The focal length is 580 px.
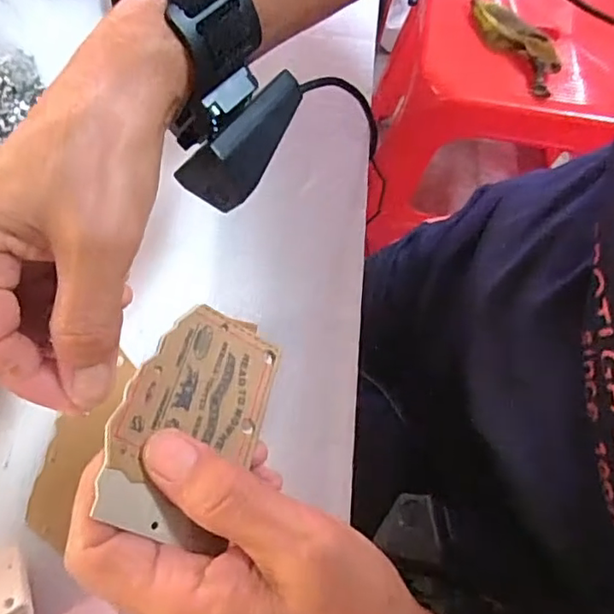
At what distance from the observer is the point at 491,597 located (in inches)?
11.48

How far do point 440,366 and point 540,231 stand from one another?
0.11m

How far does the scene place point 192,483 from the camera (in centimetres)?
19.3

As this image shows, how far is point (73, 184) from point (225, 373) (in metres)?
0.09

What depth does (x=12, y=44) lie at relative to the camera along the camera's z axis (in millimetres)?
370

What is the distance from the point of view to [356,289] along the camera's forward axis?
0.36m

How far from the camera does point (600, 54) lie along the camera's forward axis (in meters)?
0.76

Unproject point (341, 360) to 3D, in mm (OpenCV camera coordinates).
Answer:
(18, 30, 345)

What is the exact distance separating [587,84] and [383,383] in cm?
53.5

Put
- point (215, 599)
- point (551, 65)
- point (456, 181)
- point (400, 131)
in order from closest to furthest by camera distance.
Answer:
1. point (215, 599)
2. point (551, 65)
3. point (400, 131)
4. point (456, 181)

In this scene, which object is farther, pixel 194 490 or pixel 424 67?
pixel 424 67

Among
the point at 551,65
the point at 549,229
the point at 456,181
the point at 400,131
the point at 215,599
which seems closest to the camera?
the point at 215,599

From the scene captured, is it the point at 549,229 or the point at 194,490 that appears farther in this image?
the point at 549,229

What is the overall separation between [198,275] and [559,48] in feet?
2.14

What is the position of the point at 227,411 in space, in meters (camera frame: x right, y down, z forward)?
(-0.031, 0.039, 0.224)

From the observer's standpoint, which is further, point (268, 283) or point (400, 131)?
point (400, 131)

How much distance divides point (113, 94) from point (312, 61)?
0.25m

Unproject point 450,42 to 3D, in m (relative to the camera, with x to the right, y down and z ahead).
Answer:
(0.190, -0.359, 0.773)

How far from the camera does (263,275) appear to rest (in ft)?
1.15

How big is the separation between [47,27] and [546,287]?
1.215ft

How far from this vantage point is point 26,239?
0.616 feet

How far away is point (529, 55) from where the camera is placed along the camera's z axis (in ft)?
2.48

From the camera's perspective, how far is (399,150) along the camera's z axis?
84.6 centimetres
